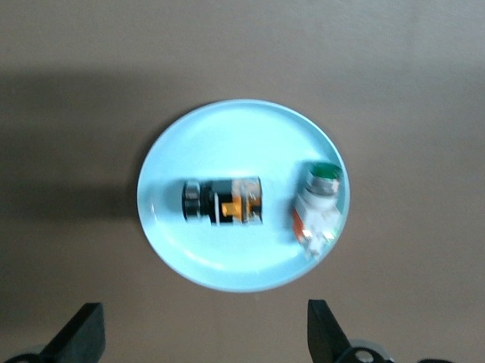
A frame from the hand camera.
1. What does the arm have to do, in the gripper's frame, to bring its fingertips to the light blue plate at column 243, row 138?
Right by 2.2cm, up by 8.4cm and forward by 14.0cm.
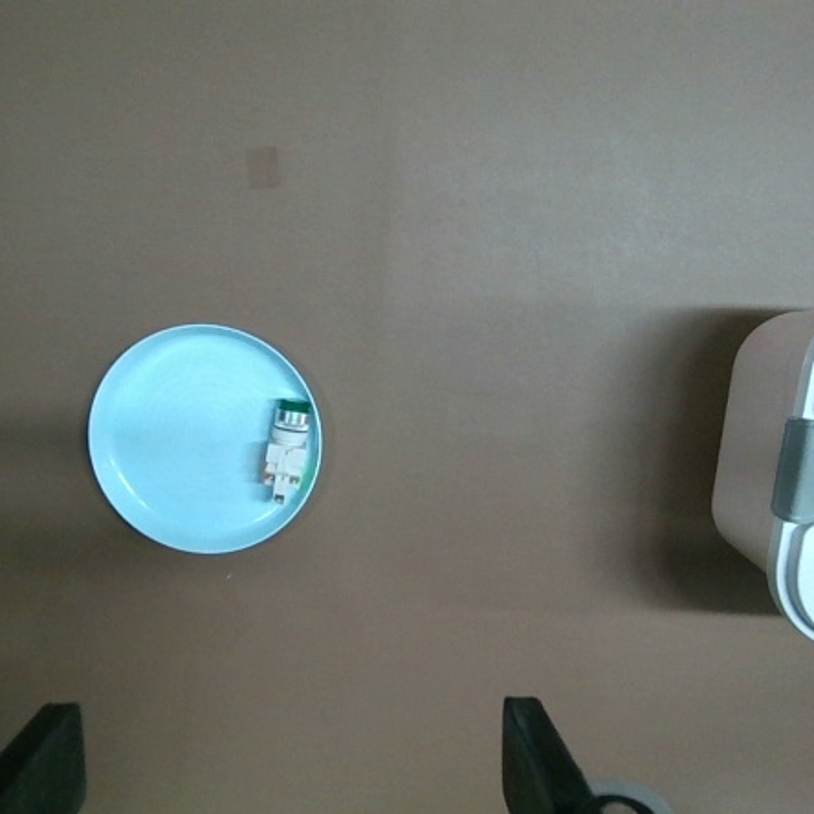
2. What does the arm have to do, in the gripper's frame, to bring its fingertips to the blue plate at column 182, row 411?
Left by 11.8cm, up by 5.5cm and forward by 41.4cm.
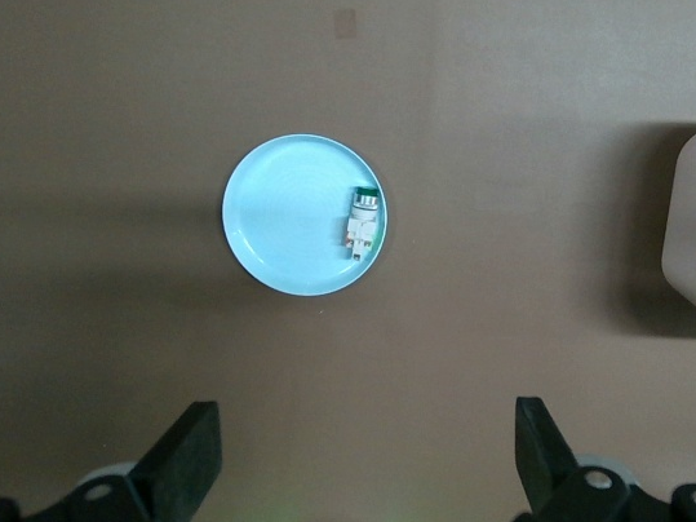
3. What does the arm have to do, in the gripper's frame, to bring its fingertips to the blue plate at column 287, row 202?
Left by 12.2cm, up by 4.8cm and forward by 41.4cm.
